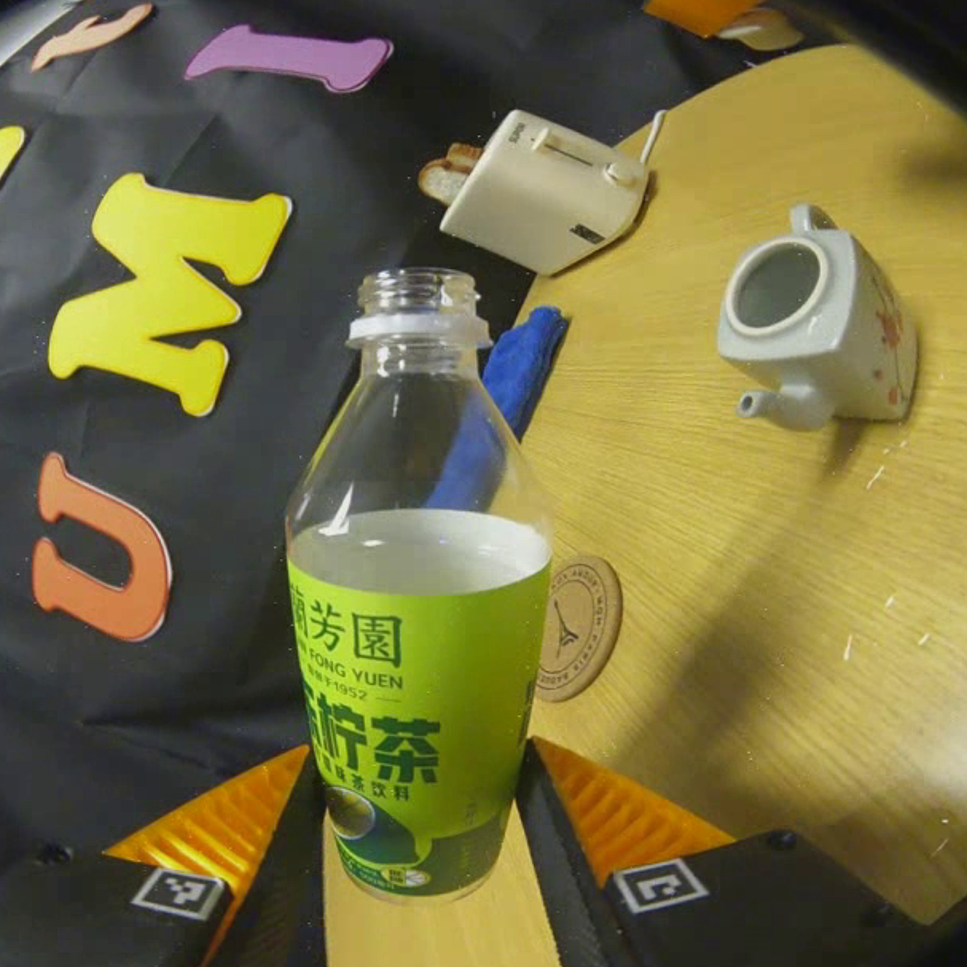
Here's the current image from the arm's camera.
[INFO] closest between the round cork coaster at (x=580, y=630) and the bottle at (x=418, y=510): the bottle
